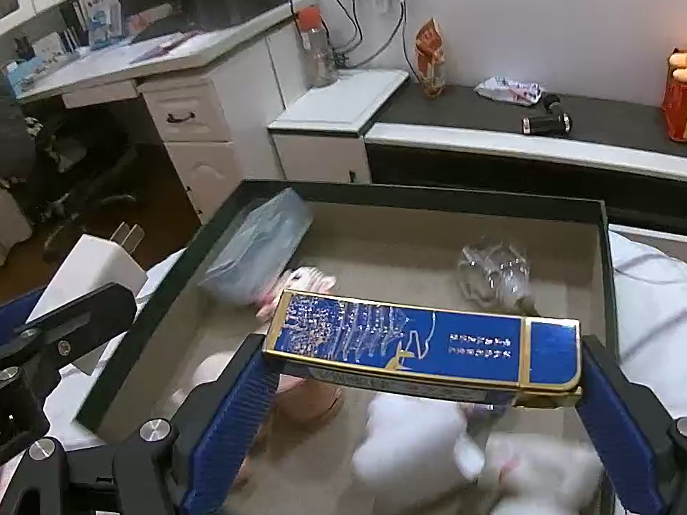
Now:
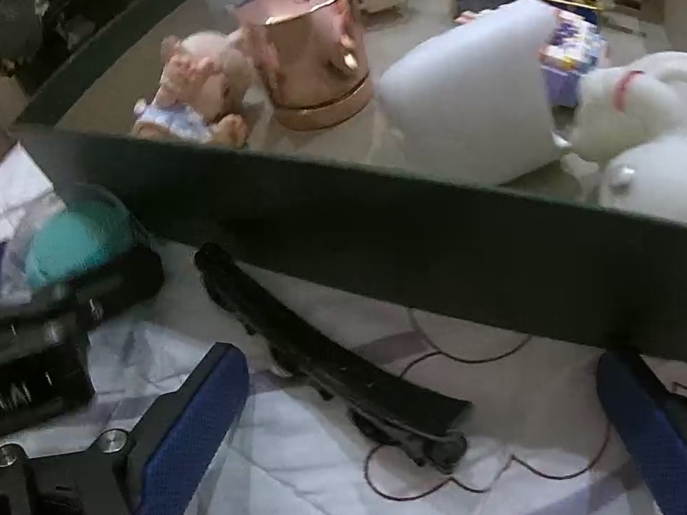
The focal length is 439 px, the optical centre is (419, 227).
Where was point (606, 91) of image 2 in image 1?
[495, 469]
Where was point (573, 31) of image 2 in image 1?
hidden
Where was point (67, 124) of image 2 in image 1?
[113, 408]
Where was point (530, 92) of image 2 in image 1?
[446, 468]
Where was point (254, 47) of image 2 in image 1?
hidden
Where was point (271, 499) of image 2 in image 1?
out of view
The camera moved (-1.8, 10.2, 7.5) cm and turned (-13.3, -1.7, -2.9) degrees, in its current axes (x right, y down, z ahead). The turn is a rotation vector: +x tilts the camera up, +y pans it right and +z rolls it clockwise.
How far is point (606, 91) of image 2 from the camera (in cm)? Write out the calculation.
Match in image 1: (495, 469)
Lens distortion: too large to triangulate
Depth ≈ 10.9 cm
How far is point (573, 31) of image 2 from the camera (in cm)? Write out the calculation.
Match in image 1: hidden, so can't triangulate
Depth ≈ 16.1 cm
